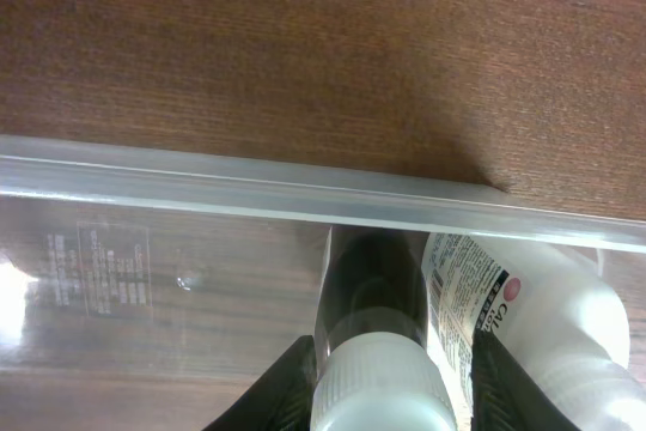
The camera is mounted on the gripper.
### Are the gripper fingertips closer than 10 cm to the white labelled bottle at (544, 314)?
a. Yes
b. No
a

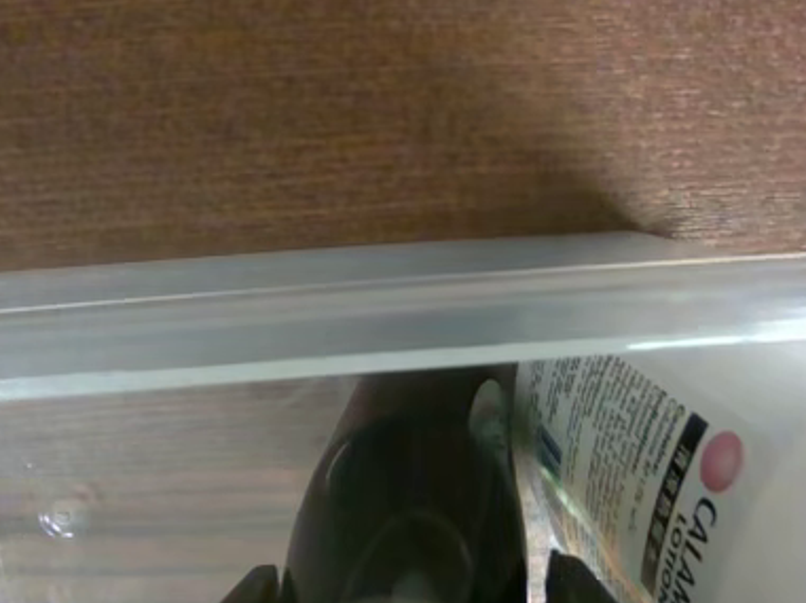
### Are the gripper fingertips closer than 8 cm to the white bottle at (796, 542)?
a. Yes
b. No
a

